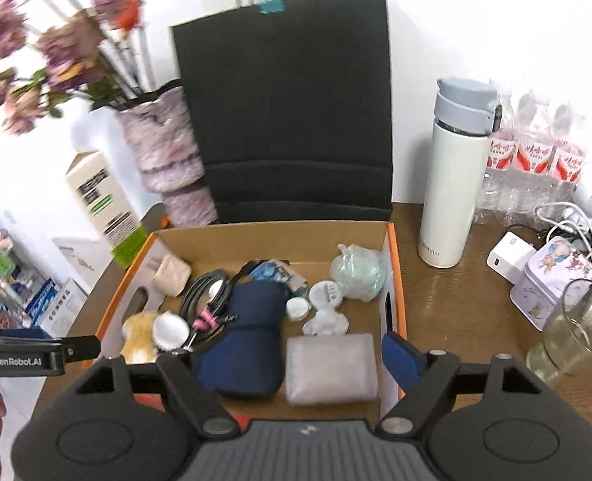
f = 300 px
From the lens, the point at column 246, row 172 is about 392 millimeters away.
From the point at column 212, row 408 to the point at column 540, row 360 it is 322 millimeters.
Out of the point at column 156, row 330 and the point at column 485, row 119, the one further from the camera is the point at column 156, row 330.
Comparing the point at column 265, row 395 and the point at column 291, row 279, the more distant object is the point at column 291, row 279.
